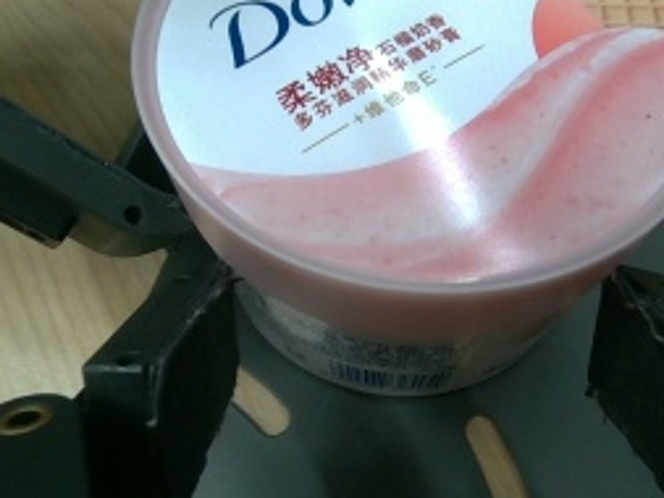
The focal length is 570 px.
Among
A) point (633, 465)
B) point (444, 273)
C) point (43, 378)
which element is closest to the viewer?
point (444, 273)

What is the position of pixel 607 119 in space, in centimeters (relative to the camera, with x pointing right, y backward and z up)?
(3.5, -7.2, 1.7)

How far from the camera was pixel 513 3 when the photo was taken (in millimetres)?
86

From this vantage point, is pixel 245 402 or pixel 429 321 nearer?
pixel 429 321

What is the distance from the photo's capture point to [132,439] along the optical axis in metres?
0.065

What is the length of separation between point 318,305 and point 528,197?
2.9cm

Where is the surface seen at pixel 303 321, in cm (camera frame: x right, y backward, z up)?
(-0.4, -8.3, -1.1)

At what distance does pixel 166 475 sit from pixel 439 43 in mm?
66

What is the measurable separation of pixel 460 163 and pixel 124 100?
0.156 meters

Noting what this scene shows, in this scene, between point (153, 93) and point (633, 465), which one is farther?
point (633, 465)

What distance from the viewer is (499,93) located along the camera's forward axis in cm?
7.4

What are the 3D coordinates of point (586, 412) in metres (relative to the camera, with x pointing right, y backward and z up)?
(0.061, -0.131, -0.039)

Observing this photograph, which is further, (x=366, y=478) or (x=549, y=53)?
(x=366, y=478)

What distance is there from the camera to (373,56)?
0.256 feet

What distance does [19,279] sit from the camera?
0.162m

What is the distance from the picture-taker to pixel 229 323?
0.296 feet

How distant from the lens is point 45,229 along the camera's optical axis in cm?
12.1

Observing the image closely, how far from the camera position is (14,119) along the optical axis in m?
0.111

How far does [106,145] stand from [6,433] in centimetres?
13.8

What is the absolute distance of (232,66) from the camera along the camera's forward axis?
0.079 m

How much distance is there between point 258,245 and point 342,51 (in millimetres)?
31

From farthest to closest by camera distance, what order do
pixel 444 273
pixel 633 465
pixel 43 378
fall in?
1. pixel 43 378
2. pixel 633 465
3. pixel 444 273
